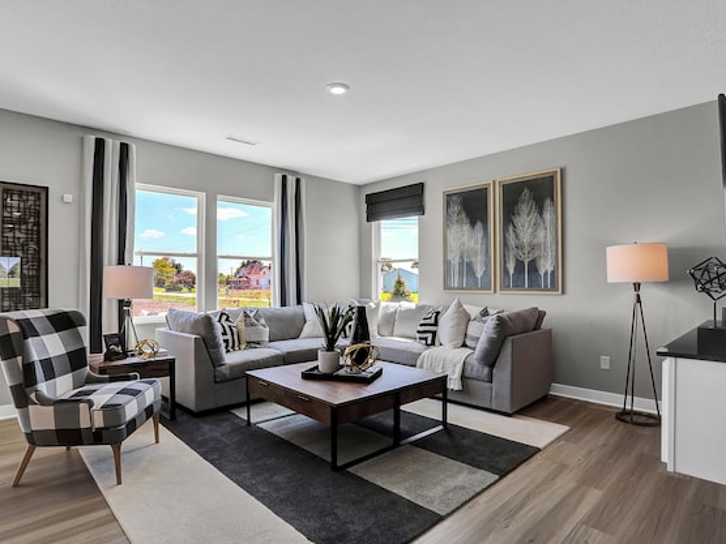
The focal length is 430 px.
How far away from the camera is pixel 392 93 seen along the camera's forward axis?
130 inches

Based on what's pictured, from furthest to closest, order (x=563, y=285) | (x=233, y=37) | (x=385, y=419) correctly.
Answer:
(x=563, y=285), (x=385, y=419), (x=233, y=37)

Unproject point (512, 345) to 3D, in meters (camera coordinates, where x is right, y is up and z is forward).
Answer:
(1.25, -0.61, 3.60)

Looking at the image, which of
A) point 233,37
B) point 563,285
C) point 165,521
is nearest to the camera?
point 165,521

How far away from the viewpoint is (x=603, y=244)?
4.10 m

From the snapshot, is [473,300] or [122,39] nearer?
[122,39]

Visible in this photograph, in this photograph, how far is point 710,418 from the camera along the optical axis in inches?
49.7

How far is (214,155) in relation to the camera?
4.98 meters

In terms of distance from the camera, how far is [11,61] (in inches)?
110

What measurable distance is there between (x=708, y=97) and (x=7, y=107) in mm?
5705

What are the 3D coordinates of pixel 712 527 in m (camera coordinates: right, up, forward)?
(1.64, -1.20, 2.03)

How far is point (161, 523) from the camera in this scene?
2.01m

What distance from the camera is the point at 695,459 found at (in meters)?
1.28

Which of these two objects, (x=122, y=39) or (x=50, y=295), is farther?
(x=50, y=295)

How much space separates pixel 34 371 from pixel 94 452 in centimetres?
75

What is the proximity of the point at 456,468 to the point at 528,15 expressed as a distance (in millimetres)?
2623

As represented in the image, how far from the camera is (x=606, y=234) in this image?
4077 millimetres

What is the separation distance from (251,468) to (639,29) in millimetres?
3423

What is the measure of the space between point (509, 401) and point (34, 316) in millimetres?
3504

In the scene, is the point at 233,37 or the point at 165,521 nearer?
the point at 165,521

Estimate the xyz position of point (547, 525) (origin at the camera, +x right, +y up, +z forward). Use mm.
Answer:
(875, -1202, 2042)

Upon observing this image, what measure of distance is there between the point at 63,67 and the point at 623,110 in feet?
14.1

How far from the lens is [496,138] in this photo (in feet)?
14.4
